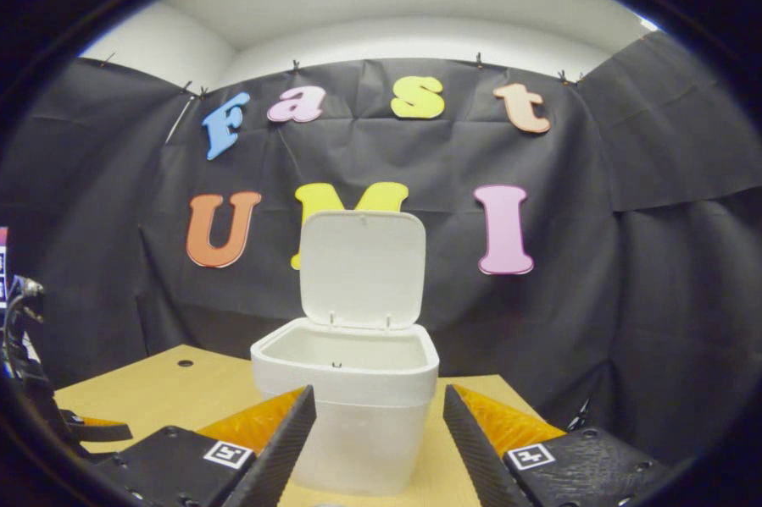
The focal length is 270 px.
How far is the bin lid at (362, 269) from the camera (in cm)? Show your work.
Actual size ≈ 19.4 cm
Edges: (300, 267), (424, 271)
Size in pixels = √((424 - 300)² + (271 - 267)²) = 124 px
Depth = focal length · actual size / size in pixels = 270 · 19.4 / 124 = 42.2 cm
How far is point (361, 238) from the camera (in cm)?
41.0
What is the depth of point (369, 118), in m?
0.826
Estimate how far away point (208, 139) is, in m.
0.851
